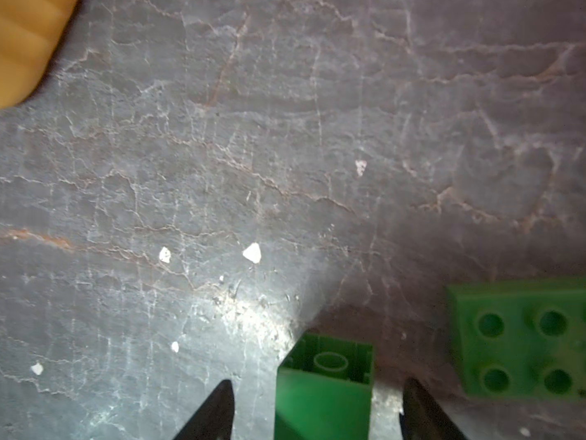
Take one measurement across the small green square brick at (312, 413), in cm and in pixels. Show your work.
Physical span ~ 3.2 cm
Endpoints: (275, 410), (370, 418)
Span in pixels = sqrt((370 - 275)**2 + (418 - 410)**2) = 95 px
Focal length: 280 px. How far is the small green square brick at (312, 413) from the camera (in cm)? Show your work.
Distance = focal length * physical span / span in pixels = 280 * 3.2 / 95 = 9.4 cm
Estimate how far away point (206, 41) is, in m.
0.127
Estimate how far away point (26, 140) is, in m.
0.159
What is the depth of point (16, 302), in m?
0.169
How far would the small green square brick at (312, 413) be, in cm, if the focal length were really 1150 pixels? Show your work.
Distance = focal length * physical span / span in pixels = 1150 * 3.2 / 95 = 38.7 cm
